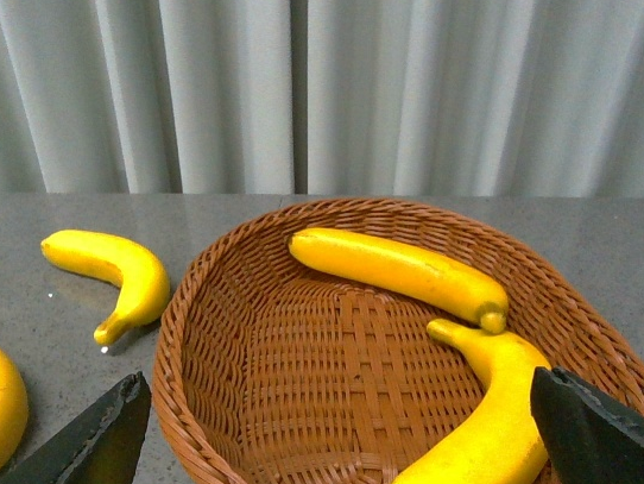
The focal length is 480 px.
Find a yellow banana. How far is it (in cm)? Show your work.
Location: (418, 272)
Edge pixels: (296, 232), (508, 308)
Span in the image = √((508 - 296)² + (308 - 232)²) = 225 px
True span ≈ 18.1 cm
Distance = focal length · true span / span in the image = 480 · 18.1 / 225 = 38.6 cm
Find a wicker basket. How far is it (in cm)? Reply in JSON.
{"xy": [304, 385], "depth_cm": 31.2}
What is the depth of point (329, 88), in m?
0.596
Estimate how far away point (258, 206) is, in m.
0.616
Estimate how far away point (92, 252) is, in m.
0.436
